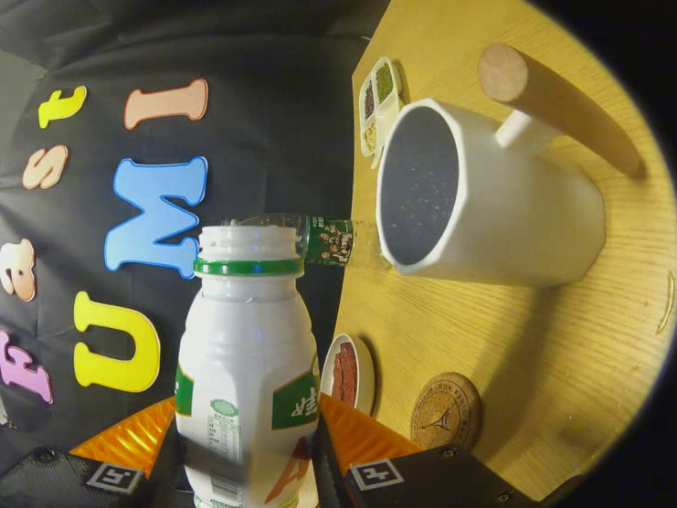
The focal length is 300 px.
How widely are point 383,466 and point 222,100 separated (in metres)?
1.018

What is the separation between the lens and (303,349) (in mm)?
97

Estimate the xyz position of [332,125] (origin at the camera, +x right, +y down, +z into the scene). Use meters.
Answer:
(0.005, -0.441, 0.833)

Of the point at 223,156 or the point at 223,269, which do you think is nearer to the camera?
the point at 223,269

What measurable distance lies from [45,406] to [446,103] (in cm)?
133.7

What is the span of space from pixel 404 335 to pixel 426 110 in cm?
26.9

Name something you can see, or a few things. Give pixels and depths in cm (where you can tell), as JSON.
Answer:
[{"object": "round wooden coaster", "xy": [446, 412], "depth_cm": 19.8}, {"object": "white bottle", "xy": [246, 375], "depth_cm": 8.2}, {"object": "small white dish", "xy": [348, 375], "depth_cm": 39.1}, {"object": "wooden handle", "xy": [559, 109]}, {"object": "green label", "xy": [329, 238], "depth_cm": 35.4}, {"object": "wooden bench", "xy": [536, 347]}]

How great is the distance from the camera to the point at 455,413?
0.187 metres

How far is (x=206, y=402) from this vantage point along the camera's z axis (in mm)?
80

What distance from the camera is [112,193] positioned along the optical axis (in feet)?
2.274

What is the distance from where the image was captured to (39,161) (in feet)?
2.092

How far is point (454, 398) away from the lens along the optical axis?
197 millimetres

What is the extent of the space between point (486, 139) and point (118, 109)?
3.705 feet

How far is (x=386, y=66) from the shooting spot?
0.405 m

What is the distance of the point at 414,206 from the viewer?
6.06 inches

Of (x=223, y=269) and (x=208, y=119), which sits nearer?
(x=223, y=269)

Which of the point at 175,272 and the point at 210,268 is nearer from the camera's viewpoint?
the point at 210,268

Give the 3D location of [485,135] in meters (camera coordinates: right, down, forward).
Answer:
(0.059, -0.050, 0.095)
